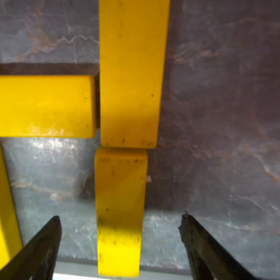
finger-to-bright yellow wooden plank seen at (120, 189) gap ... 0.9 inches
